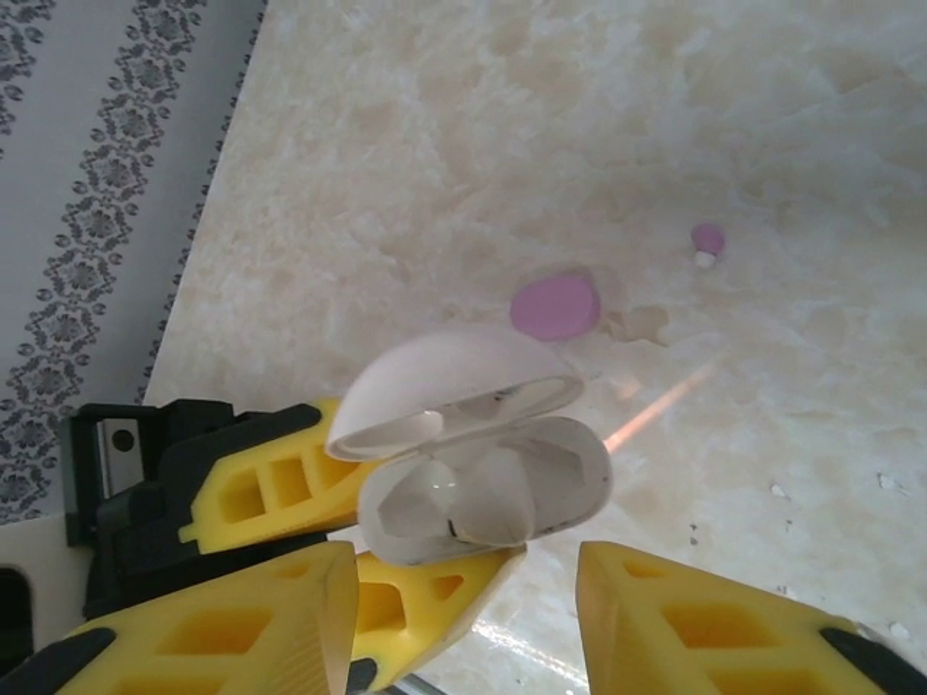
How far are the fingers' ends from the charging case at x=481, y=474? 1.7 cm.
